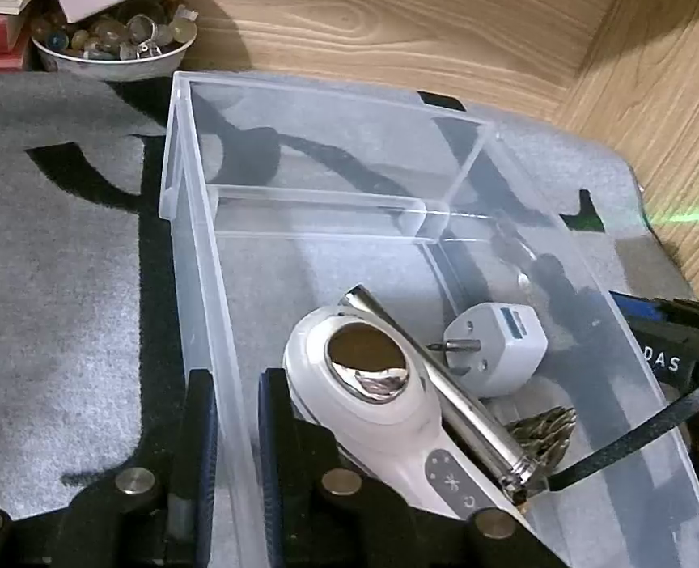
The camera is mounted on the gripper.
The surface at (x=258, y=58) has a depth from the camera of 0.368 m.
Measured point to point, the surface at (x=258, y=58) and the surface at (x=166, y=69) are 0.126 m apart.
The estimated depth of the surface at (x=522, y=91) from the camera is 0.480 m.
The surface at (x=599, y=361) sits 0.182 m from the camera.
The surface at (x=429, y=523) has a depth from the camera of 0.078 m.
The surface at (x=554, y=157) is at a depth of 0.412 m.
